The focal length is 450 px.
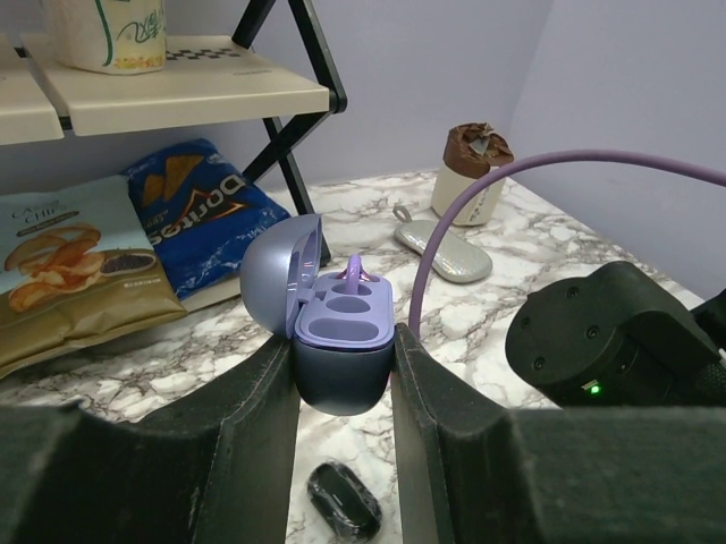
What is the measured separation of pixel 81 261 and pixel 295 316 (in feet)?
1.355

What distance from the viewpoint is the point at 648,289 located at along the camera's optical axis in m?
0.184

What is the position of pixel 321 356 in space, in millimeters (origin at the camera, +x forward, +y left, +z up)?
(112, 11, -20)

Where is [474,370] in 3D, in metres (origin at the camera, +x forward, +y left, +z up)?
(0.486, -0.119, -0.102)

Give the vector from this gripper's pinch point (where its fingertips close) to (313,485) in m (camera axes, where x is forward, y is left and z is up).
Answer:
(0.191, 0.034, -0.142)

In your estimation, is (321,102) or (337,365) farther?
(321,102)

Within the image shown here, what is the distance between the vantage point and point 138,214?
0.551 meters

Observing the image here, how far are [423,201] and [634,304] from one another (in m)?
0.626

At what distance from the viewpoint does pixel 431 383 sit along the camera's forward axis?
92 millimetres

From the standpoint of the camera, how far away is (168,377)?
0.424 m

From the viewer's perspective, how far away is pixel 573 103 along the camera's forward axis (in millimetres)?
823

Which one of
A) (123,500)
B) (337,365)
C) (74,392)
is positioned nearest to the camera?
(123,500)

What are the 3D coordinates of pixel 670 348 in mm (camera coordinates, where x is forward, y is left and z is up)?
(184, -127, -30)

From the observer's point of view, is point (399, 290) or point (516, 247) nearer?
point (399, 290)

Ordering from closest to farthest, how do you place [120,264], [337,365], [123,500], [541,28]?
[123,500]
[337,365]
[120,264]
[541,28]

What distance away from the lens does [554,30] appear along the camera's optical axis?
82.3 centimetres

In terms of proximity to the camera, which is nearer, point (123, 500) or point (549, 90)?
point (123, 500)

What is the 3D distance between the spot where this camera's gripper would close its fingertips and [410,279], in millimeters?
457

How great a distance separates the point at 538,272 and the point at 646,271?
20.0cm

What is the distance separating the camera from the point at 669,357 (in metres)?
0.187

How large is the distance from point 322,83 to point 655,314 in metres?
0.404

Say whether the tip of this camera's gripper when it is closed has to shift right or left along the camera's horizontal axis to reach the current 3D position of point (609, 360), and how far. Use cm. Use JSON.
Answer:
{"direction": "right", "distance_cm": 10.6}

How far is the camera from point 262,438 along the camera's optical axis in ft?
0.300

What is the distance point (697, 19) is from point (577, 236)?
34.5 centimetres

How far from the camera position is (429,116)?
0.831m

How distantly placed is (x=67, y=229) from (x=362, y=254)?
1.159 feet

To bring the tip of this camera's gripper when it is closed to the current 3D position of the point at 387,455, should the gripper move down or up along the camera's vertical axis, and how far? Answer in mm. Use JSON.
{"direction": "down", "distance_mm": 139}
